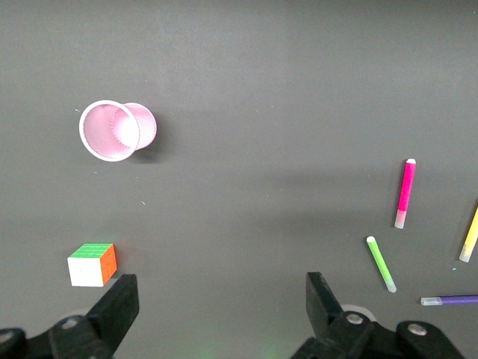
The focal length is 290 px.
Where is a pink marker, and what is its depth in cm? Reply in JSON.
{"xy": [408, 173], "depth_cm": 51.6}
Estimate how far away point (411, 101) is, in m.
0.493
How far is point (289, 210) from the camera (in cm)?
55.4
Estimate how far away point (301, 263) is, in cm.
58.3
